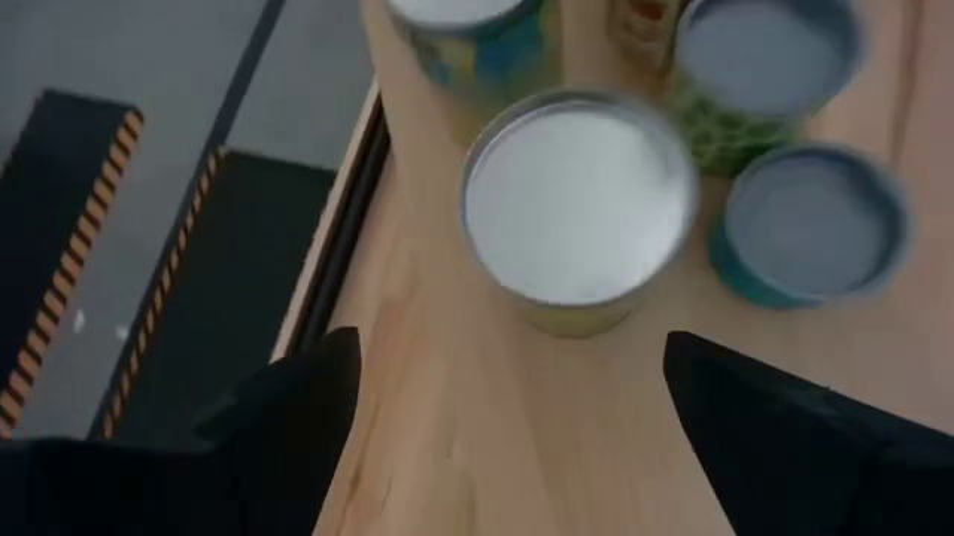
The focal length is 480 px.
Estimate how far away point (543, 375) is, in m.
0.225
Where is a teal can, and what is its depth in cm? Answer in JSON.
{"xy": [485, 42], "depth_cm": 17.1}
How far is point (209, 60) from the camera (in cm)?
165.0
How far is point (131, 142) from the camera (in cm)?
162.6
